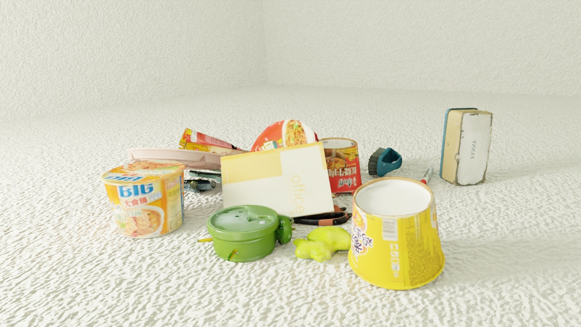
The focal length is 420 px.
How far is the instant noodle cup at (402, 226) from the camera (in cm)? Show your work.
Edge pixels: (398, 176), (398, 290)
Actual span across the view ≈ 16.1 cm
Span in the image = 290 − 176 = 114 px
Depth = focal length × actual span / span in the image = 420 × 16.1 / 114 = 59.3 cm
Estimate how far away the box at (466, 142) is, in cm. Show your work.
Edge pixels: (470, 108), (462, 185)
Actual span across the view ≈ 17.5 cm
Span in the image = √((470 − 462)² + (185 − 108)²) = 77 px
Depth = focal length × actual span / span in the image = 420 × 17.5 / 77 = 95.5 cm
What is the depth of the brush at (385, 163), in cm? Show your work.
Edge pixels: (368, 162), (402, 162)
Actual span across the view ≈ 8.5 cm
Span in the image = 402 − 368 = 34 px
Depth = focal length × actual span / span in the image = 420 × 8.5 / 34 = 105.0 cm
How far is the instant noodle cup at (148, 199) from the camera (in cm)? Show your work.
Edge pixels: (101, 179), (183, 179)
Actual span across the view ≈ 15.4 cm
Span in the image = 183 − 101 = 82 px
Depth = focal length × actual span / span in the image = 420 × 15.4 / 82 = 78.9 cm
